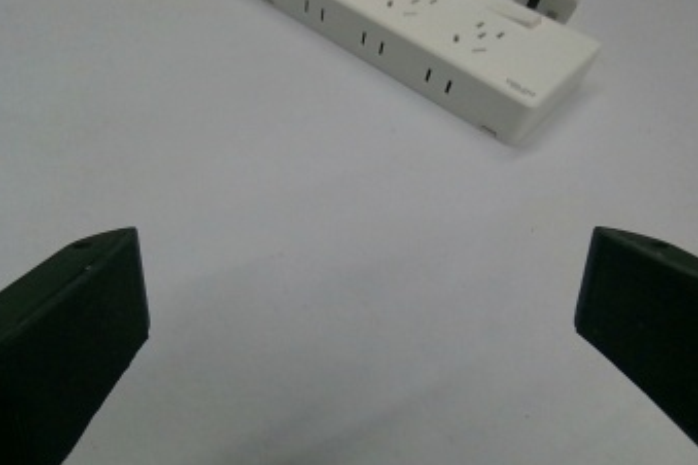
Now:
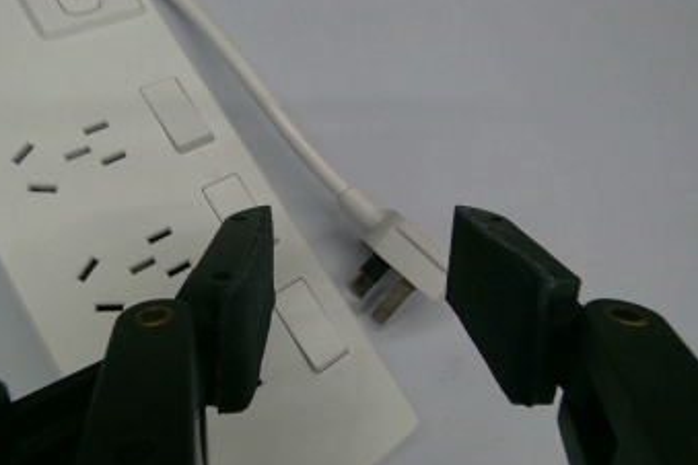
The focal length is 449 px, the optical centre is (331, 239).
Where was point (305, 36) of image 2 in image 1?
out of view
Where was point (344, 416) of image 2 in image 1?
[557, 41]
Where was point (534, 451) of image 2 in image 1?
[677, 89]
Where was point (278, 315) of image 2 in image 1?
[495, 12]
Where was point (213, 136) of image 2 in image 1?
out of view
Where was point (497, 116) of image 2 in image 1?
out of view
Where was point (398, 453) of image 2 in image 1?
[591, 92]
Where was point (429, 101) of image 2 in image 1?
out of view
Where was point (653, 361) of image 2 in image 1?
on the gripper
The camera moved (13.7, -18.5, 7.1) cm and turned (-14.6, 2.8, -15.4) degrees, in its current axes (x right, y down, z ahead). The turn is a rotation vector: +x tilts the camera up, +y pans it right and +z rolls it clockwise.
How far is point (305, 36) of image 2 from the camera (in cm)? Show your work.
Match in image 1: out of view, so can't triangulate
Depth ≈ 21.6 cm
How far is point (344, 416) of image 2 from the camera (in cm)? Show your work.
Match in image 1: (557, 41)
Lens distortion: small
Without the rotation = (557, 41) rotated by (14.6, -2.8, 15.4) degrees = (625, -29)
Disparity in y = -29 - 416 = -445 px
Pixels from centre = -29 - 239 = -268 px
Depth = (focal length × move down - pixels from centre × move ahead) / disparity = (449 × (-18.5) - (-268) × 7.1) / (-445) = (-8306.5 - (-1902.8)) / (-445) = -6403.7 / (-445) = 14.4 cm
